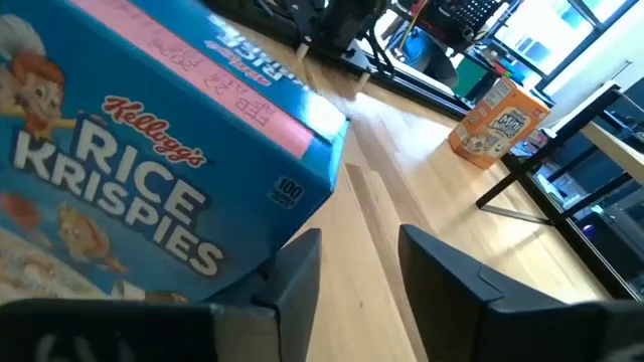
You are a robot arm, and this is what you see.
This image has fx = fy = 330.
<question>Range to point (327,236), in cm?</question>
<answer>23.5 cm</answer>
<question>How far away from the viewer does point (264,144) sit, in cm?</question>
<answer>7.3 cm</answer>
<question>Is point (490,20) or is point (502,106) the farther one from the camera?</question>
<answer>Point (490,20)</answer>
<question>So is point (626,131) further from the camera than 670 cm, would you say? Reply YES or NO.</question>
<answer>NO</answer>
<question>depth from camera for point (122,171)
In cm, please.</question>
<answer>8.3 cm</answer>
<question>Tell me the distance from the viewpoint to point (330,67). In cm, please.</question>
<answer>47.0 cm</answer>
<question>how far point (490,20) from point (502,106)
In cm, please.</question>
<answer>226.6 cm</answer>
